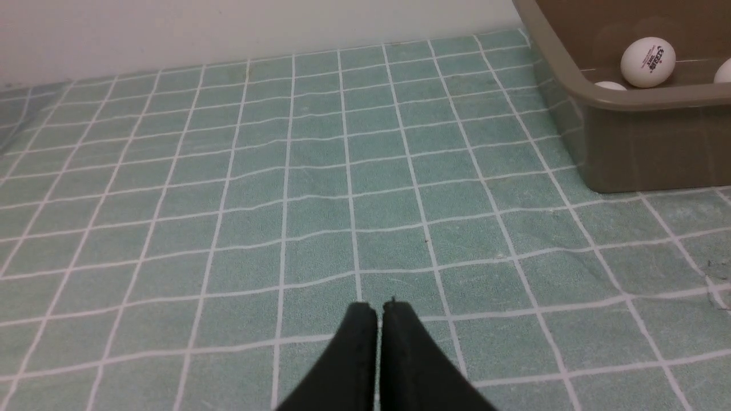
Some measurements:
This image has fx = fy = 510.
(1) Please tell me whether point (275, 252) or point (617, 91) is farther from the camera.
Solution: point (275, 252)
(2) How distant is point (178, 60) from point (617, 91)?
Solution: 0.468 m
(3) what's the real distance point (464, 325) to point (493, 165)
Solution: 0.148 m
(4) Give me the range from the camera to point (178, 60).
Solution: 0.574 m
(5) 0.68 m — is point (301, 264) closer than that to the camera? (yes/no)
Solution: yes
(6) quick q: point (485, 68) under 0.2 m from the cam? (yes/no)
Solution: no
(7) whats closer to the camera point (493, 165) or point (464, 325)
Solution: point (464, 325)
